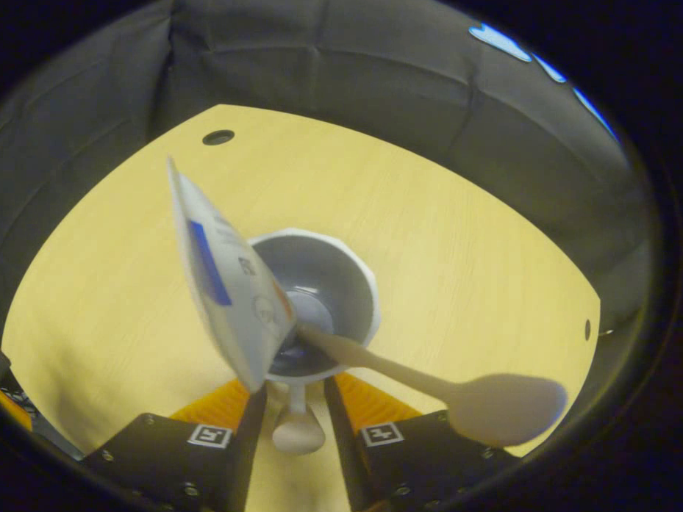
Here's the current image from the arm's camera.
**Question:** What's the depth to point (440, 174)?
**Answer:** 35 cm

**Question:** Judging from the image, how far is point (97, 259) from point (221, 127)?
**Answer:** 33 cm

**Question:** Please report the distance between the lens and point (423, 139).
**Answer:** 39 cm

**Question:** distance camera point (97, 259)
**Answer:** 17 cm

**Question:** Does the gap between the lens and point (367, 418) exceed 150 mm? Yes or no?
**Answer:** No

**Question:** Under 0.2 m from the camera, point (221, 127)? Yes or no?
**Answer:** No

